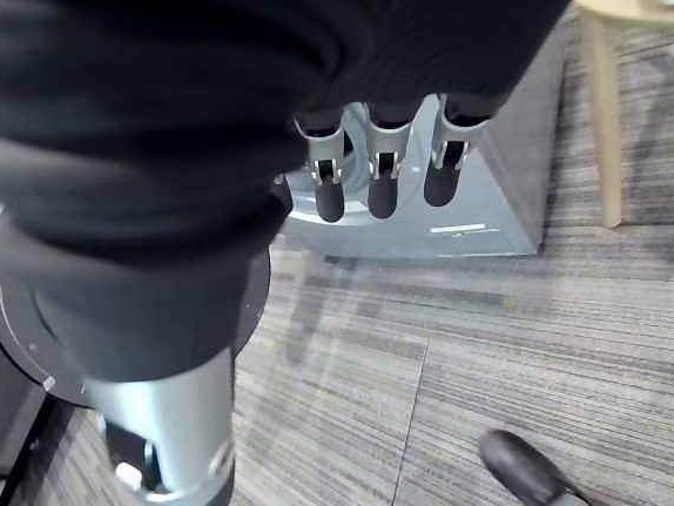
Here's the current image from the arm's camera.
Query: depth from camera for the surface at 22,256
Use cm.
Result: 5.3 centimetres.
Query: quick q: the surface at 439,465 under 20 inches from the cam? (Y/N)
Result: N.
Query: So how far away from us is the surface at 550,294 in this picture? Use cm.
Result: 63.0 centimetres.
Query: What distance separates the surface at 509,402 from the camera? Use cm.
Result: 59.5 centimetres.
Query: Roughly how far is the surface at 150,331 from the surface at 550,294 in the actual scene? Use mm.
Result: 687 millimetres.
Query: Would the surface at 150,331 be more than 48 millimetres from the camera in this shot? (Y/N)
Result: Y.
